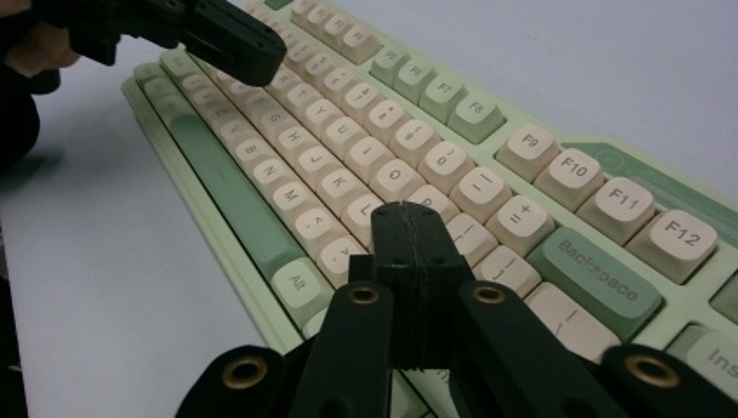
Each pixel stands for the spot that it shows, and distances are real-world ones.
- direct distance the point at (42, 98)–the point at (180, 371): 10.7 inches
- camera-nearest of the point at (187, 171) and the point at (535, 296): The point at (535, 296)
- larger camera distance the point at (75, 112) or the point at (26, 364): The point at (75, 112)
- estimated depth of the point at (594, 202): 5.0 inches
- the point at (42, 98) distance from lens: 11.5 inches
